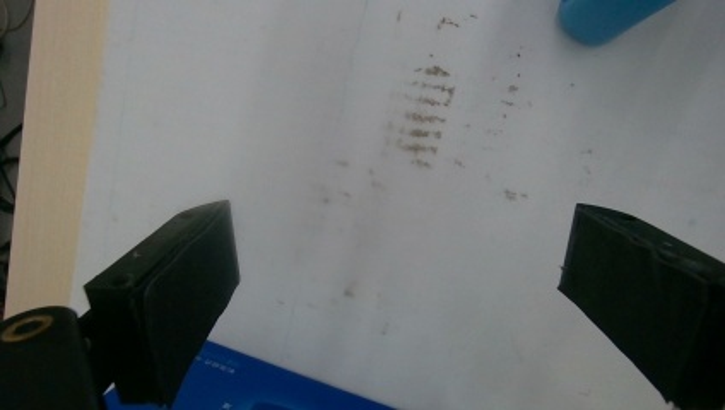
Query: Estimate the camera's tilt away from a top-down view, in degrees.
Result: 11°
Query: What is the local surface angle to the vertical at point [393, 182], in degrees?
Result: 90°
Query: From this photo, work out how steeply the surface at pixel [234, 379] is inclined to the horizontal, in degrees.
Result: 89°
